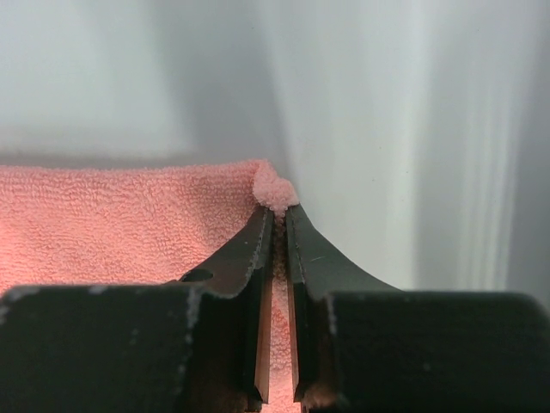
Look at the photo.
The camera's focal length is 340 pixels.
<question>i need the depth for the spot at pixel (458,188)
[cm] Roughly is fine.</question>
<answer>16 cm</answer>
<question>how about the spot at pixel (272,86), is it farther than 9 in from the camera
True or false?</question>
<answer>False</answer>
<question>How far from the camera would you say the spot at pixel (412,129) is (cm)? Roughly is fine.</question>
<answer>16 cm</answer>
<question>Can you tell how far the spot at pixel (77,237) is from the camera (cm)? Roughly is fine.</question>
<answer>18 cm</answer>
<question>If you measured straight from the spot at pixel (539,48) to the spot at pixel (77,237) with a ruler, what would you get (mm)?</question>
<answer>240 mm</answer>
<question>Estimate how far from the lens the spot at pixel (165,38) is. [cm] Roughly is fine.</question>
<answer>15 cm</answer>
